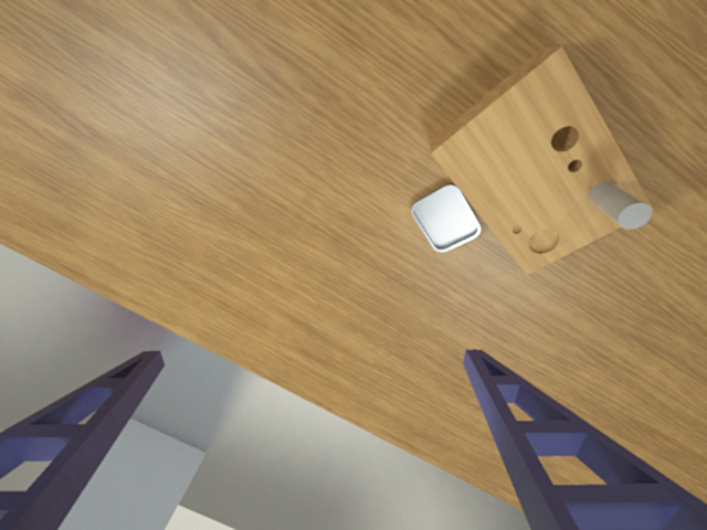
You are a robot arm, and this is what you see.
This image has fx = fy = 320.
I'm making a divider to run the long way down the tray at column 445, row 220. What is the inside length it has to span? 6.6cm
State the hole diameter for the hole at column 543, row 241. 2.7cm
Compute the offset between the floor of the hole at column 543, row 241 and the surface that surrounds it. 0.5cm
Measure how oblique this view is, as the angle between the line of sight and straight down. 34 deg
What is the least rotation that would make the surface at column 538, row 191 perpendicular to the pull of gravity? 0 deg
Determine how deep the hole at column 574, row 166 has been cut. 1.7cm
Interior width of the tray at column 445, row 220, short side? 5.2cm
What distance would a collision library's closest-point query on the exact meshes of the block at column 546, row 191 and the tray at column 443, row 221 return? 0.5cm
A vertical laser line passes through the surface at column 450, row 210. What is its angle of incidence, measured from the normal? 0 deg
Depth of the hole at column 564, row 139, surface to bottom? 2.0cm
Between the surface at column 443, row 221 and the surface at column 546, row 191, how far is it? 10.7cm
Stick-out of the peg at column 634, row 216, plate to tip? 5.1cm
